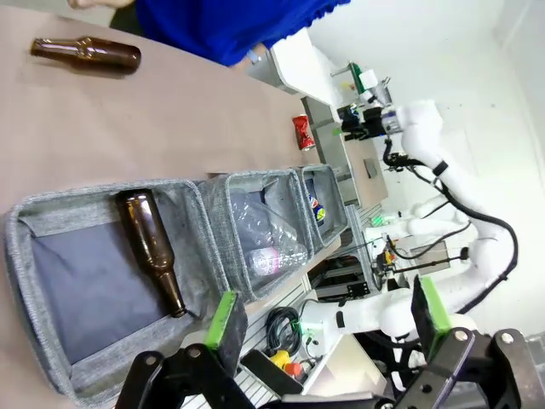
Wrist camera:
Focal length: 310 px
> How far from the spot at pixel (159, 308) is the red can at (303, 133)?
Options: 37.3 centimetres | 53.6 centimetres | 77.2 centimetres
77.2 centimetres
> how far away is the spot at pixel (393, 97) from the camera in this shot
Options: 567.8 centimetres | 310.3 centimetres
310.3 centimetres
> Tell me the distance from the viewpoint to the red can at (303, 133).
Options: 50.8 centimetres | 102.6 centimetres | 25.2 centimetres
102.6 centimetres
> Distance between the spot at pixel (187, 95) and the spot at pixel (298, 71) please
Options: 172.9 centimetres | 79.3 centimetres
79.3 centimetres
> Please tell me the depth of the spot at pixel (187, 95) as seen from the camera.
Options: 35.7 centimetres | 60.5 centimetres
60.5 centimetres
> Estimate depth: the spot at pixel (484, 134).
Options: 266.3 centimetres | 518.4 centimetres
266.3 centimetres
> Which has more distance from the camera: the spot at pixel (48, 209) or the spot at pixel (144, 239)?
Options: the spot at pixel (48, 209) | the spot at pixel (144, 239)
the spot at pixel (144, 239)
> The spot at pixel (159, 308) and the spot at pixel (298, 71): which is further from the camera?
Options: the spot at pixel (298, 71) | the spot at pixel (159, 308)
the spot at pixel (298, 71)
